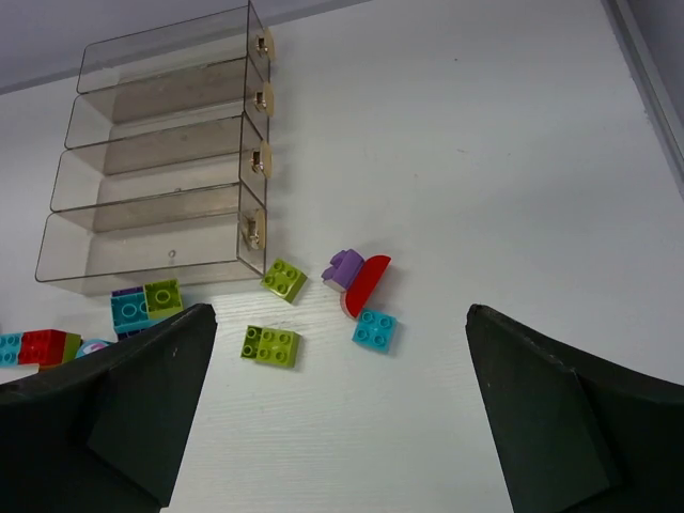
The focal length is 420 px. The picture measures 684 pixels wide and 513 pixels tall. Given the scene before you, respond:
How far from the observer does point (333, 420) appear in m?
0.37

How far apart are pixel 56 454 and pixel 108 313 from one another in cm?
44.2

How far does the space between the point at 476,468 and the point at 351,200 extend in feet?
0.89

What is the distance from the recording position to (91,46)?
1.720ft

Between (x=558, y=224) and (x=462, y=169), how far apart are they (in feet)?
0.35

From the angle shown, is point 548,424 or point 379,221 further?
point 379,221

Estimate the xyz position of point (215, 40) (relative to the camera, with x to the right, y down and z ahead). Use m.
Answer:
(-0.160, -0.280, 0.545)

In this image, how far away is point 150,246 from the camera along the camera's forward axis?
0.48m

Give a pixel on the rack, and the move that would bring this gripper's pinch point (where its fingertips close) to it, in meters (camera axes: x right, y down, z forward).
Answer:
(160, 203), offset (-0.186, -0.074, 0.290)

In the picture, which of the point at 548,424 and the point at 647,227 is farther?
the point at 647,227

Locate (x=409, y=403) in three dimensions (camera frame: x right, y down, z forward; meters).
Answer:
(0.062, 0.129, 0.365)

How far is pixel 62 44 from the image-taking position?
0.59 metres

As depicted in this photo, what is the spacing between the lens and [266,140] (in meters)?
0.48

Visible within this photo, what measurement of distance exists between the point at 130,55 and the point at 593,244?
60.3 cm

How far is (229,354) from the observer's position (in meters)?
0.41

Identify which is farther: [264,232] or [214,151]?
[214,151]

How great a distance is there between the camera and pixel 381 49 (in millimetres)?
503

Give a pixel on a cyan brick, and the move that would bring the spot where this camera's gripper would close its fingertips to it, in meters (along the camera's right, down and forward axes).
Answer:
(374,329), offset (0.032, 0.046, 0.225)

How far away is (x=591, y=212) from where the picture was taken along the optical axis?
38.6cm
